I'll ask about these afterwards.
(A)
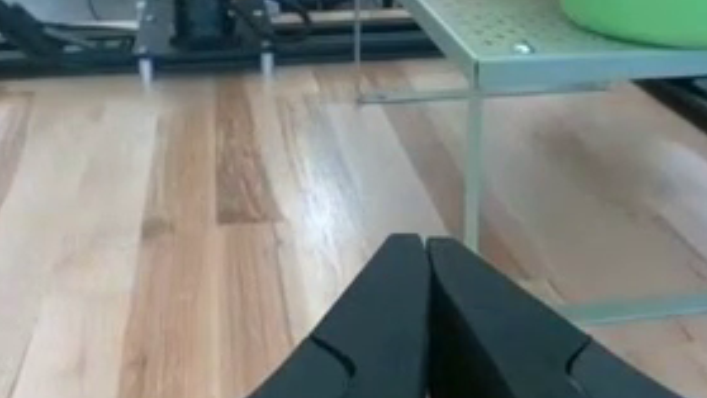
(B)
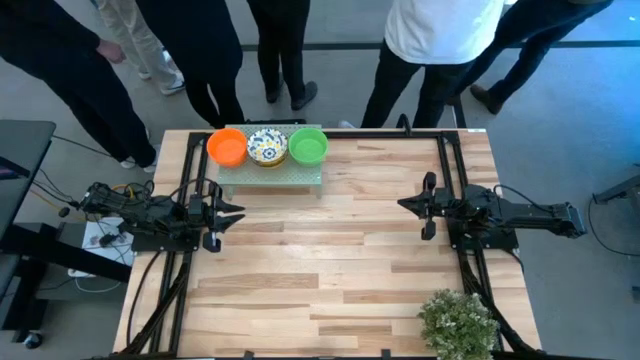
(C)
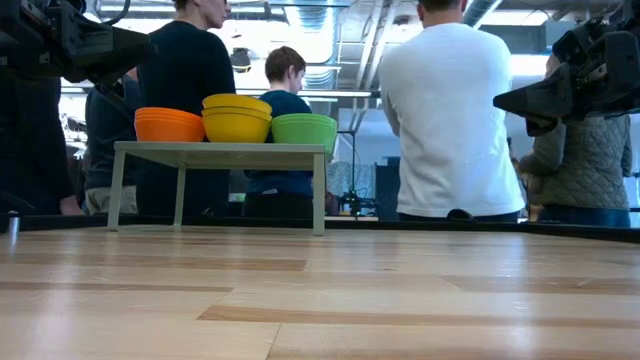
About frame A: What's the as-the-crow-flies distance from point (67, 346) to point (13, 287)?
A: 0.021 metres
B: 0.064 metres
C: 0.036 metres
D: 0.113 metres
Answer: B
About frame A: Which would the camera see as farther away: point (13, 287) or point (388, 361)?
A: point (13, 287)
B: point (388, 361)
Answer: A
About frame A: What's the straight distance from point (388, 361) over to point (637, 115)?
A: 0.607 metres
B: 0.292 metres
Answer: A
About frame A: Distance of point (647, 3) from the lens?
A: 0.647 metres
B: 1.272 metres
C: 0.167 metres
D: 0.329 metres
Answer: D
